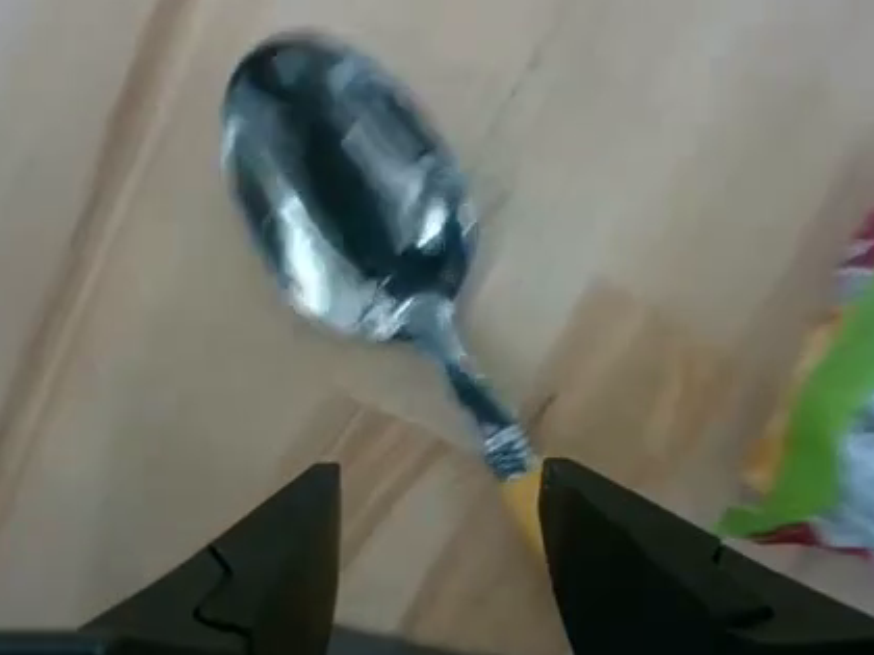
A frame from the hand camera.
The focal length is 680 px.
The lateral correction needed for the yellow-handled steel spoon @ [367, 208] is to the left.
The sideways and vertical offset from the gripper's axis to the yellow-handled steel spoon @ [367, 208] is 13 millimeters to the left and 41 millimeters up.
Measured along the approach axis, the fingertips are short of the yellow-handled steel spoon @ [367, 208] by 26 millimeters.
